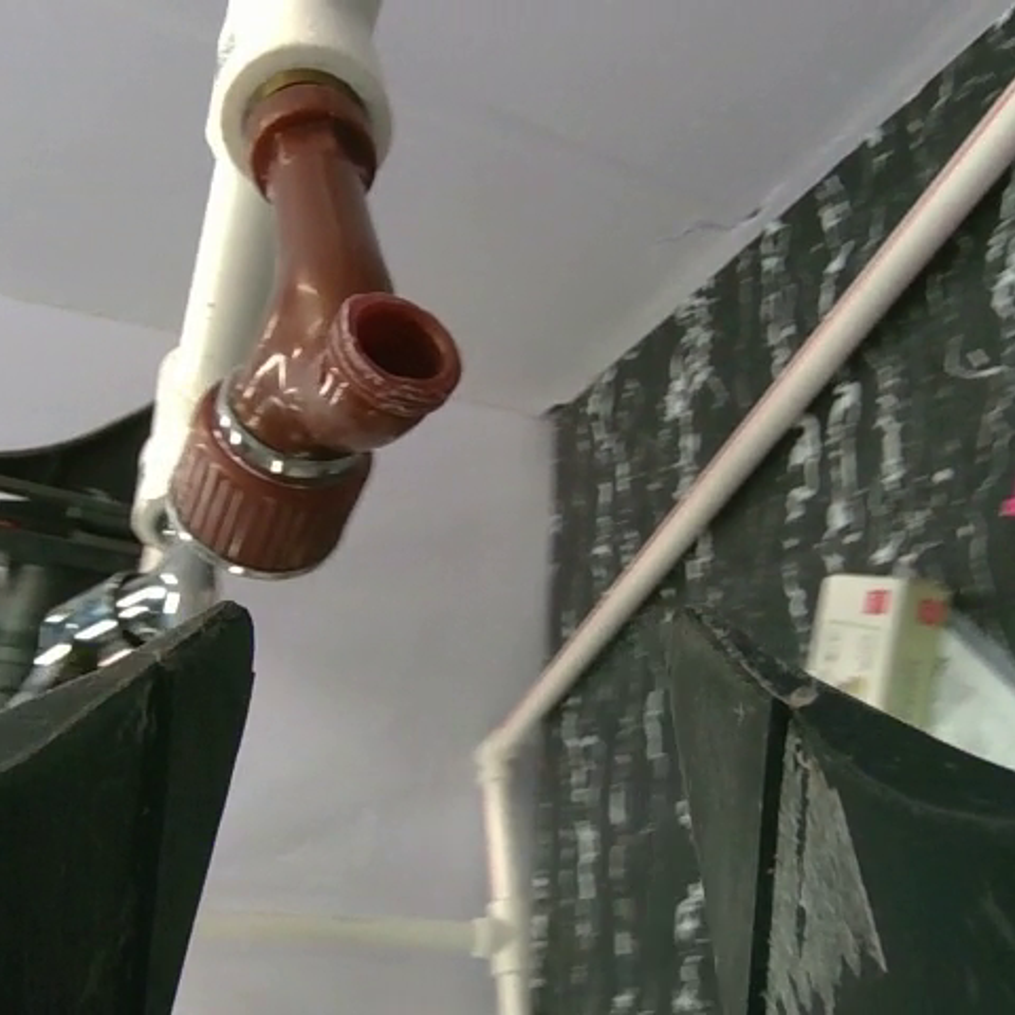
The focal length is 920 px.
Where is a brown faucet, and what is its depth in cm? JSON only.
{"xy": [349, 371], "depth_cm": 13.0}
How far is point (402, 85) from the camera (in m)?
0.63
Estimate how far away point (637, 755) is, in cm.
72.9
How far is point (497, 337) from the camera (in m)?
0.92
